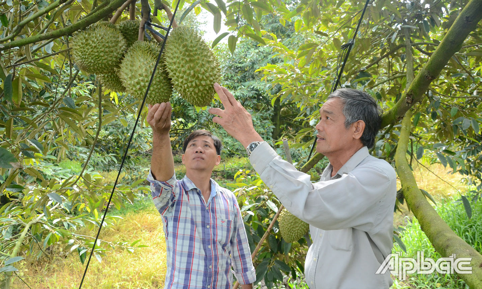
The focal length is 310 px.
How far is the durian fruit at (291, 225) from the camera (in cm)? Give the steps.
Opposite edges: (279, 213), (307, 232)
Real size ≈ 18.3 cm
Size in the image = √((307 - 279)² + (232 - 213)²) = 34 px
Distance from the camera = focal length × real size / size in the image = 310 × 18.3 / 34 = 166.9 cm
